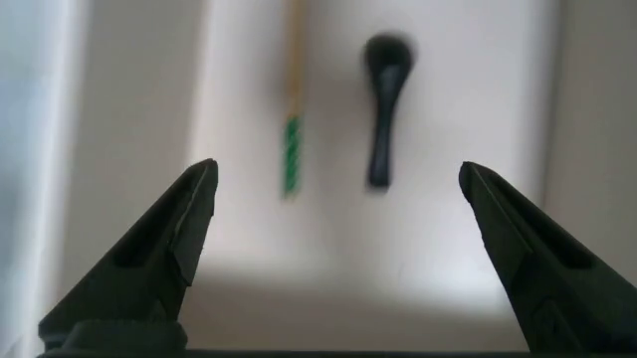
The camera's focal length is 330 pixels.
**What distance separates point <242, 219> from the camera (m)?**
0.284 m

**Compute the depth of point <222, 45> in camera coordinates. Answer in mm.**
244 mm

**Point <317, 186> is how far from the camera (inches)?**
10.8 in

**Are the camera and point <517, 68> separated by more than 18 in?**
no

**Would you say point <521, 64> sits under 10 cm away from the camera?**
no

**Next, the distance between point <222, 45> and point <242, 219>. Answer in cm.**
14.3 cm

